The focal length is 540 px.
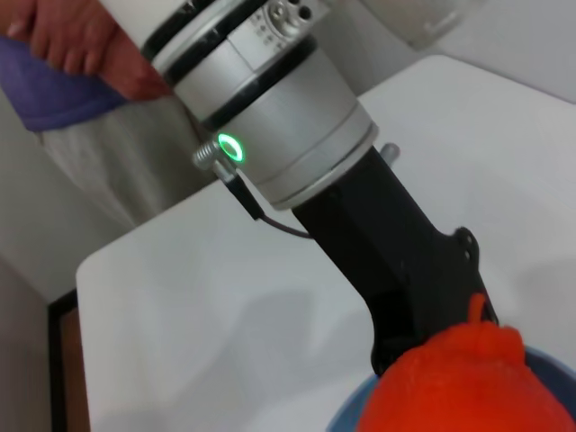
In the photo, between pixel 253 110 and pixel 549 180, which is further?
pixel 549 180

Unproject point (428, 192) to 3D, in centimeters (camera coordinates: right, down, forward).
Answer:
(13.7, -2.6, 55.6)

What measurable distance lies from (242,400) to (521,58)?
0.466 metres

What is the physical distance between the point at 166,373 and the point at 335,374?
170mm

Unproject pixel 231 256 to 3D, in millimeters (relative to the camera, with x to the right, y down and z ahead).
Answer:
(-69, 43, 603)

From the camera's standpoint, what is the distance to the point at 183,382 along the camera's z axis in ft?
1.626

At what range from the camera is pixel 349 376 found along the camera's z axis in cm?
42.9

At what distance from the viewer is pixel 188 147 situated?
98.2 cm

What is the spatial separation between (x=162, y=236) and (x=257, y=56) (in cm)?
49.2

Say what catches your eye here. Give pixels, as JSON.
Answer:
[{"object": "orange", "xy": [459, 382]}]

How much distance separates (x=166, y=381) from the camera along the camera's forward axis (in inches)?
19.86

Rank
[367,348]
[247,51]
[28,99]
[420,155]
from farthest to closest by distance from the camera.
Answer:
[28,99]
[420,155]
[367,348]
[247,51]

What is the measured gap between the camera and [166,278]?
62.1 centimetres

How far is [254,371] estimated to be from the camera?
472 millimetres

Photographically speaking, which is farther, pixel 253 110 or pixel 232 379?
pixel 232 379

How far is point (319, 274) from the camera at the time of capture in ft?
1.730

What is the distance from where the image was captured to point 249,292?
0.547 m

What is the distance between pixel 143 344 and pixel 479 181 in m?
0.373
